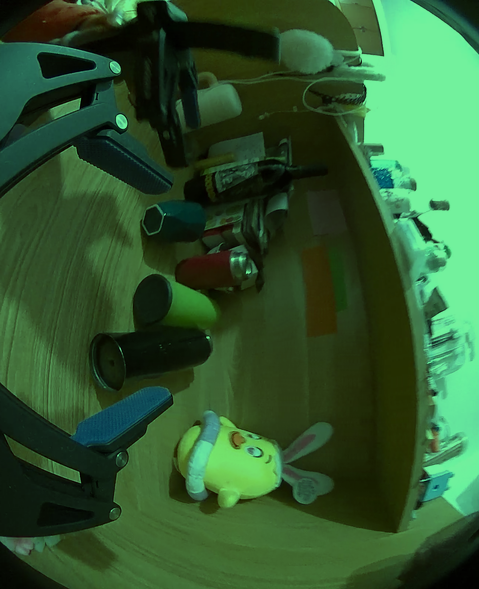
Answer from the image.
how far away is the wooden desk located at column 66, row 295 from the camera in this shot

Roughly 19 cm

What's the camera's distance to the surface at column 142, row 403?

Roughly 9 cm

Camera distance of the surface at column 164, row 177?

Roughly 9 cm

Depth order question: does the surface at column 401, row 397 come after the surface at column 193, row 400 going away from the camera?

No

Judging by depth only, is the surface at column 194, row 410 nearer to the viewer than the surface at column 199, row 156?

Yes

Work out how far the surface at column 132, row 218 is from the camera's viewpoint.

Roughly 29 cm

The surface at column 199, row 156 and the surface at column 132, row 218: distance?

Roughly 34 cm

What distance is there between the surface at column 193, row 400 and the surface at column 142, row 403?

Roughly 35 cm

